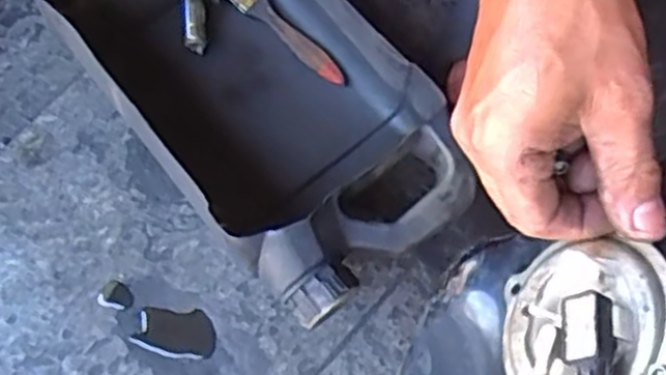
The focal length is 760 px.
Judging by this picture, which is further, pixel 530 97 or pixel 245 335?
pixel 245 335

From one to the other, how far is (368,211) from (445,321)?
0.156m

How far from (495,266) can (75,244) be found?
1.050ft

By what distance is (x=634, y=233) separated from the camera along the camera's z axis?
316 mm

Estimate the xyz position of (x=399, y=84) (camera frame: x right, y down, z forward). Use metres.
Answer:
(0.047, -0.075, 0.548)

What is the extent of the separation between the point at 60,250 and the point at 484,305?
1.063 feet

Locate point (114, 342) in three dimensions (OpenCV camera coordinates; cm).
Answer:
(-15.8, 11.1, 54.0)

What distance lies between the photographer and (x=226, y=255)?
1.823ft

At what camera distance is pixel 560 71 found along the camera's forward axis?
0.980 feet

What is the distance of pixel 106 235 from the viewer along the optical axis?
56.0 centimetres

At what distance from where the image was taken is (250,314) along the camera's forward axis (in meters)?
0.547

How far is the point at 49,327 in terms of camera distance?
1.772ft

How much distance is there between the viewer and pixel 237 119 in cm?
59.4

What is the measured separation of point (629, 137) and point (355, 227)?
0.217 metres

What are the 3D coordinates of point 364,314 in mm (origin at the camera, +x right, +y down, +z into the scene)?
(22, 92, 550)

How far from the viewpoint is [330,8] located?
55.7 cm

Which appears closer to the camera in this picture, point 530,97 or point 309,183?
point 530,97

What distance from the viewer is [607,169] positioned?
31.4 centimetres

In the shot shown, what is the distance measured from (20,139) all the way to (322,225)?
0.867ft

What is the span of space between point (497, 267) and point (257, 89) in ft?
0.913
